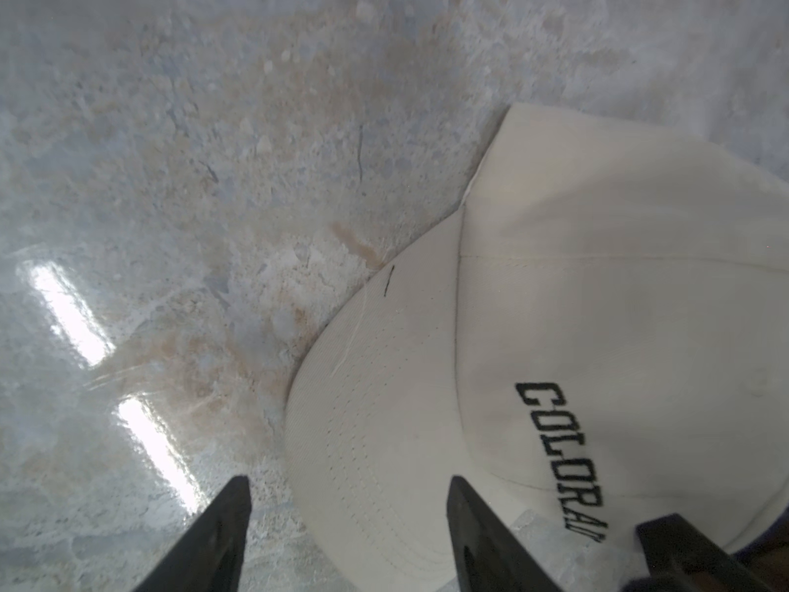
The straight-line distance between the gripper tips and the bright glare at (78,325) is 9.9 cm.
